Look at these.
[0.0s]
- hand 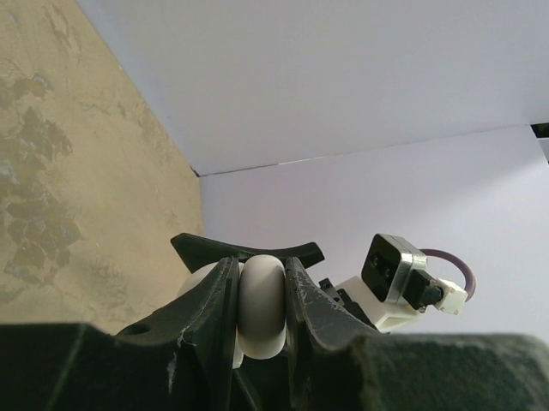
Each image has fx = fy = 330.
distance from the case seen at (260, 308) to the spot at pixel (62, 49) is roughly 351 mm
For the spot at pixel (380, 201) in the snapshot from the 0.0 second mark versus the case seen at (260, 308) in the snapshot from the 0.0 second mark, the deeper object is the spot at pixel (380, 201) in the snapshot from the 0.0 second mark.
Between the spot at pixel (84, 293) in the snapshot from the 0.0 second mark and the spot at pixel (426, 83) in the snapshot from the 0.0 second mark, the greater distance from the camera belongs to the spot at pixel (426, 83) in the snapshot from the 0.0 second mark.
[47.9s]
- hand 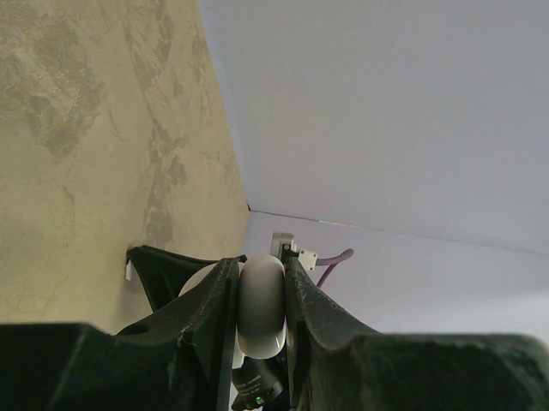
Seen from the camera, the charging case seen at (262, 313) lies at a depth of 125 mm.
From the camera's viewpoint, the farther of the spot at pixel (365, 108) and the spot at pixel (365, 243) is the spot at pixel (365, 243).
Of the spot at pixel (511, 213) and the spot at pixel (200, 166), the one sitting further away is the spot at pixel (511, 213).
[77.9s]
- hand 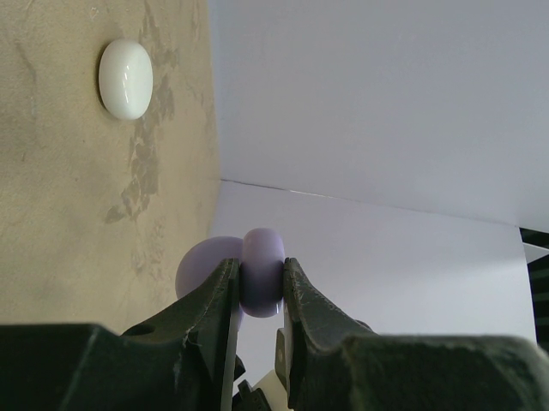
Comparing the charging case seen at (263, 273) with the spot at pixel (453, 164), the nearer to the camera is the charging case seen at (263, 273).
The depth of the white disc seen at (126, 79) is 199 mm.
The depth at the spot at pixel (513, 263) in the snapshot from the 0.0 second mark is 799 mm.
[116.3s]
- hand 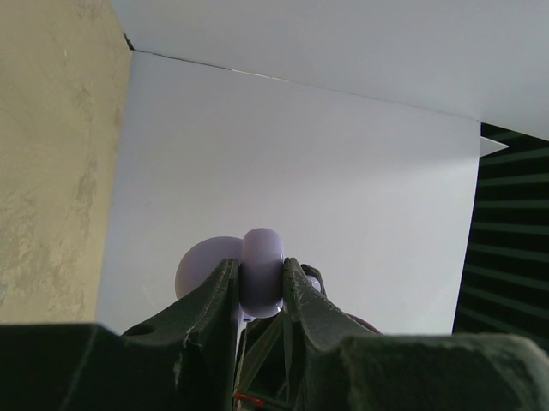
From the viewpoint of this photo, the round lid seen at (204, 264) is 163 mm away.
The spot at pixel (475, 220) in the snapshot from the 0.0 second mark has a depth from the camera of 830 mm.
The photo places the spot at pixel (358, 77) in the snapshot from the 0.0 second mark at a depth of 622 mm.
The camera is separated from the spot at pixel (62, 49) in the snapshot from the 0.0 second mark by 332 mm.
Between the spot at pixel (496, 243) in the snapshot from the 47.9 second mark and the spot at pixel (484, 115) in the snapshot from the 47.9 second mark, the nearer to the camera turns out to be the spot at pixel (484, 115) in the snapshot from the 47.9 second mark.
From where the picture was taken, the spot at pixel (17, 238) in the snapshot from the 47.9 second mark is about 218 mm away.
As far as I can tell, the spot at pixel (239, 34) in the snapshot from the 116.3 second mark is 627 mm from the camera.
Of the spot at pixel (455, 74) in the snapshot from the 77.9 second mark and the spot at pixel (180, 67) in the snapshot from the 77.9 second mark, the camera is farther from the spot at pixel (455, 74) in the snapshot from the 77.9 second mark.
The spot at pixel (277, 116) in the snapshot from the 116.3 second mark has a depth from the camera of 797 mm.
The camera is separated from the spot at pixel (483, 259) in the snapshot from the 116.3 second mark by 2271 mm.
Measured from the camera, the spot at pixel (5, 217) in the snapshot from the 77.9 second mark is 143 mm away.
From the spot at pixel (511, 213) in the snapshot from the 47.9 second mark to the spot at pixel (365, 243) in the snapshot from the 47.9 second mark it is 377 mm.
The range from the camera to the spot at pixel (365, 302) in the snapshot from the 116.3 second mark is 851 mm.
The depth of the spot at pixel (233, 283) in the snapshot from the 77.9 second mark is 109 mm.
